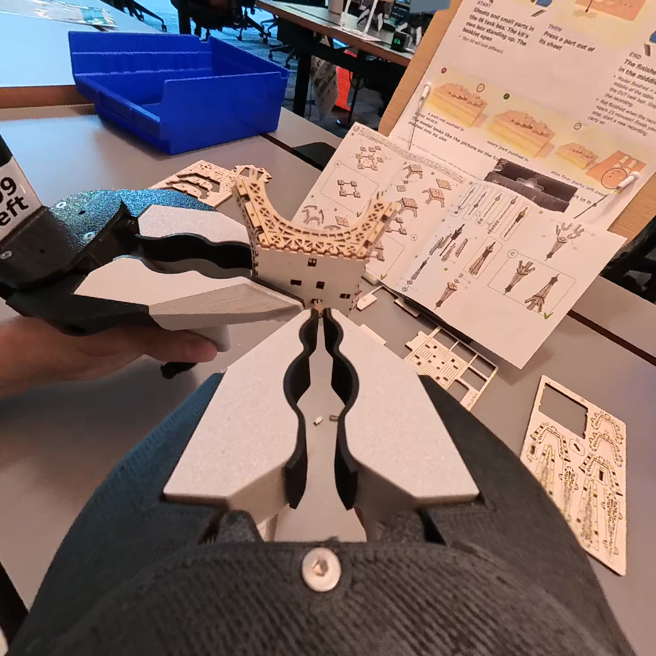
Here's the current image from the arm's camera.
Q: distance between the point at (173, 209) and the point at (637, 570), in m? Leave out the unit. 0.415
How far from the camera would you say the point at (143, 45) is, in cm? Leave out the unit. 59.2
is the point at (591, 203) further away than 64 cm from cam No.
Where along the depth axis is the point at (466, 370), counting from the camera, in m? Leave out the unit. 0.357
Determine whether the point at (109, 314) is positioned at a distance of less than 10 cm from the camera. No.
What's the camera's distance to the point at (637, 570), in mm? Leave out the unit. 251
